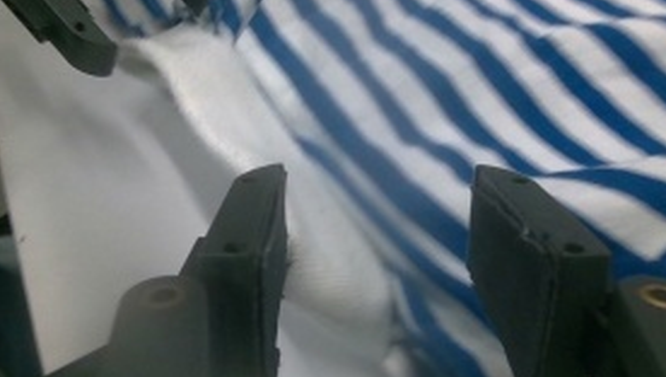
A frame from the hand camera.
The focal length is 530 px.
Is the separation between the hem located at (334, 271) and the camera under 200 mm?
Yes.

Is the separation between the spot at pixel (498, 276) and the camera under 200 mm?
Yes.

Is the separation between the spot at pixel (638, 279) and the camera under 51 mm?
No.

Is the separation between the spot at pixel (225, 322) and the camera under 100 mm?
Yes.

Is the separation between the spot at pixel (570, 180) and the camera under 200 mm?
Yes.

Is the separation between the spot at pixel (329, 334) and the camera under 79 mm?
No.

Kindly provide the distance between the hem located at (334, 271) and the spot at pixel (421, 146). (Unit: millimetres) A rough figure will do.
59

